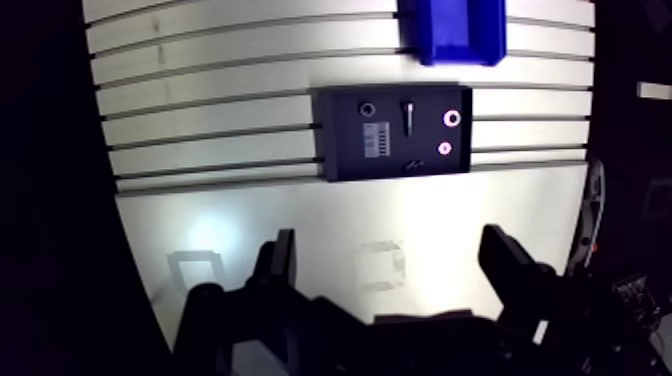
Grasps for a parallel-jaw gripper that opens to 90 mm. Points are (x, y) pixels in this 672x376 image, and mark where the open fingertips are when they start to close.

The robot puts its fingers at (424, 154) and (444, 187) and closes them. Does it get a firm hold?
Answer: Yes

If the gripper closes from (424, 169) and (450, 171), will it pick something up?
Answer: No

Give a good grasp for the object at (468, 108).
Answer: [[430, 160], [444, 180]]

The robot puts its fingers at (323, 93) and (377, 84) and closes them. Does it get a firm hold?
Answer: No

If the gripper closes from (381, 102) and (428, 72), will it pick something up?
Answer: No

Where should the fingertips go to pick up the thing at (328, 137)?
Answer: [[330, 70], [369, 107]]

